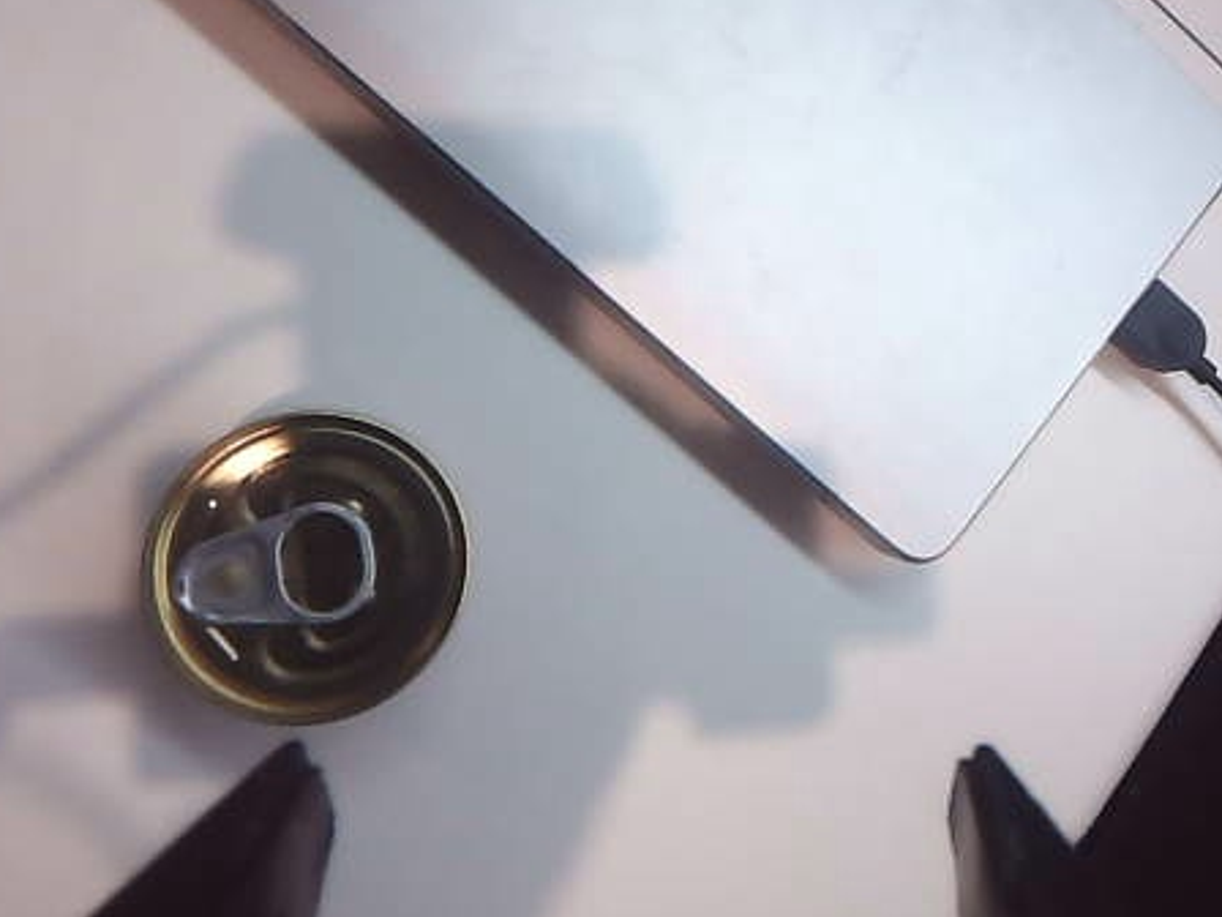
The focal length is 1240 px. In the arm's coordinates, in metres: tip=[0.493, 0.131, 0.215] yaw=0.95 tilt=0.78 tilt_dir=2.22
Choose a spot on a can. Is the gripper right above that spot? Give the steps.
Can: at (306, 544)
Where the gripper would land: (496, 630)
Offset right in the picture ≈ -0.037 m
Offset up in the picture ≈ 0.017 m
Picture right, in the arm's axes = (cos(yaw), sin(yaw)) = (cos(0.95), sin(0.95)) = (0.582, 0.813)
Picture up, in the arm's axes = (-sin(yaw), cos(yaw)) = (-0.813, 0.582)
Move = offset right × picture right + offset up × picture up = -0.037 × (0.582, 0.813) + 0.017 × (-0.813, 0.582) = (-0.035, -0.020) m
New position = tip + move = (0.493, 0.131) + (-0.035, -0.020) = (0.458, 0.111) m
Length of the move = √((-0.035)² + (-0.020)²) = 0.040 m
Lined up (within 0.02 m)? 0.040 ≥ 0.02, so no
